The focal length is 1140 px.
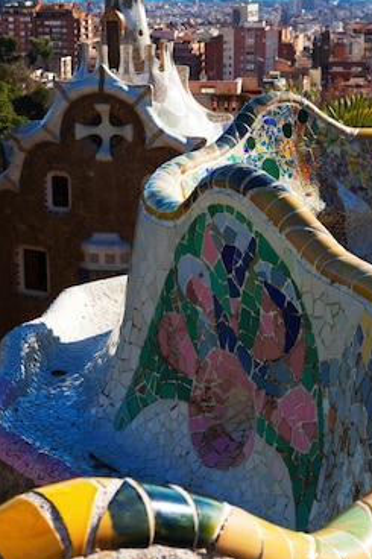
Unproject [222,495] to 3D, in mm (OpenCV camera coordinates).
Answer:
(185, 1098, 5810)

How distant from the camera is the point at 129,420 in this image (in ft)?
22.2

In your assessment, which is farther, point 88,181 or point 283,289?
point 88,181

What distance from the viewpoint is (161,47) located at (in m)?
16.7

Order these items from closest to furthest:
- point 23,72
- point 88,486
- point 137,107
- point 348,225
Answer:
point 88,486, point 348,225, point 137,107, point 23,72

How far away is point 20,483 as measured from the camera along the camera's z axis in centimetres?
657

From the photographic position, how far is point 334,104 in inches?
613

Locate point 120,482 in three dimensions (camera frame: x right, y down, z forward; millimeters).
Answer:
(-149, 464, 2619)

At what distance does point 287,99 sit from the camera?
30.9 feet

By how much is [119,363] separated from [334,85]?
52.1 metres

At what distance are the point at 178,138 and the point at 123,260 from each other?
1.74 m

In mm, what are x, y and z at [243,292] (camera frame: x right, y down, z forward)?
(285, 63, 5623)

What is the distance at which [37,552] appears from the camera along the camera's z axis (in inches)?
95.2

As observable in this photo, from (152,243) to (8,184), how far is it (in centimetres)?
900

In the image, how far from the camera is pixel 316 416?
4982 mm

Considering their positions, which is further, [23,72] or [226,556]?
[23,72]

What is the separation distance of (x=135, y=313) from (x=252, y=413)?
4.64 feet

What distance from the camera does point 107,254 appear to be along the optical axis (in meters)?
14.9

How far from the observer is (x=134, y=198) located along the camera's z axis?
14764 mm

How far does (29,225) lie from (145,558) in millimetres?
13185

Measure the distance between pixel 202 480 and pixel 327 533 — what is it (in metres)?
3.08

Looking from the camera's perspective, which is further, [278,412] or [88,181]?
[88,181]

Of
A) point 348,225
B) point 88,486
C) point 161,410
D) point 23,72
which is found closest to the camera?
point 88,486
